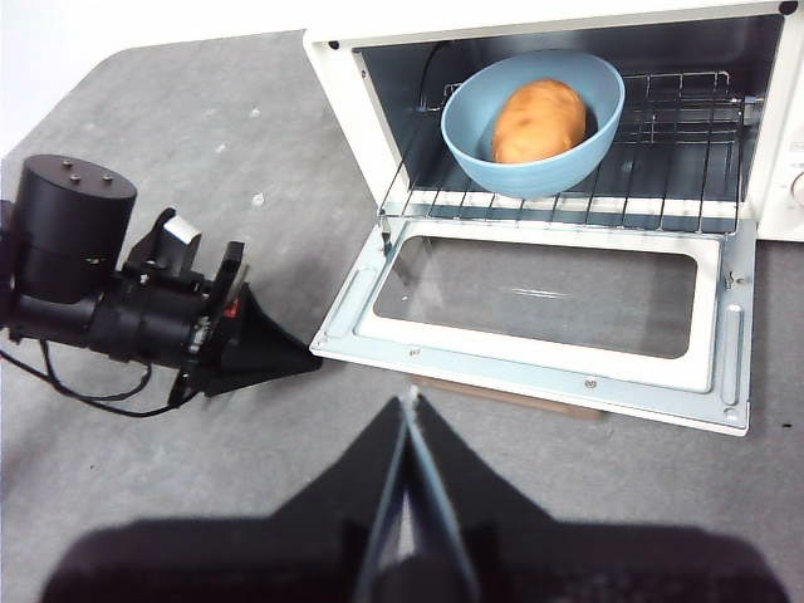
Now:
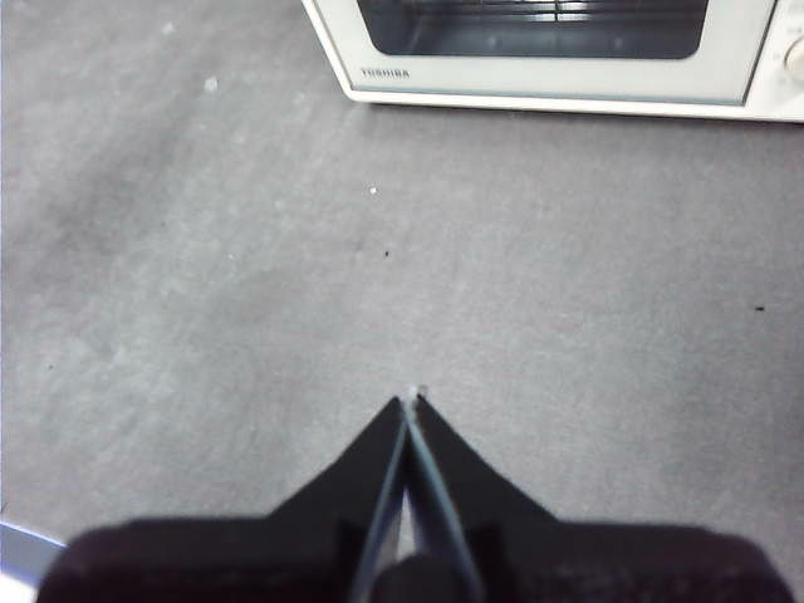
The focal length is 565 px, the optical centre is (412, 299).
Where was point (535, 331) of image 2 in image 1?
[564, 442]
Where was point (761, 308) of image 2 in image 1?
[789, 425]
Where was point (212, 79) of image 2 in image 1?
[260, 195]
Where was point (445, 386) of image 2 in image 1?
hidden
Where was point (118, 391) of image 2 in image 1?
[155, 493]
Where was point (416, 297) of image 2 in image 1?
[445, 404]
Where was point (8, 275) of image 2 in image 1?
[58, 375]
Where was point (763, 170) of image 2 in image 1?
[780, 287]
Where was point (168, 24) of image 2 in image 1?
[222, 145]
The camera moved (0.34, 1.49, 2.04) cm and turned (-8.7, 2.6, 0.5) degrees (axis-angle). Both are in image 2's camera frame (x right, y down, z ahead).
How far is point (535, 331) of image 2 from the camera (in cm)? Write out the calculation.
Same point in image 1: (564, 442)
Lens distortion: small
With the camera's turn undone = (564, 442) rotated by (8.7, -2.6, -0.5) degrees = (534, 351)
Disparity in y = 351 − 331 = 20 px
Pixels from centre = 351 − 299 = 52 px
Depth = (focal length × move down − pixels from centre × move ahead) / disparity = (565 × 1.49 − 52 × 2.04) / 20 = (841.85 − 106.08) / 20 = 735.77 / 20 = 36.8 cm
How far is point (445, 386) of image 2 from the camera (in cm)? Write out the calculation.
Same point in image 1: hidden, so can't triangulate
Depth ≈ 36.6 cm
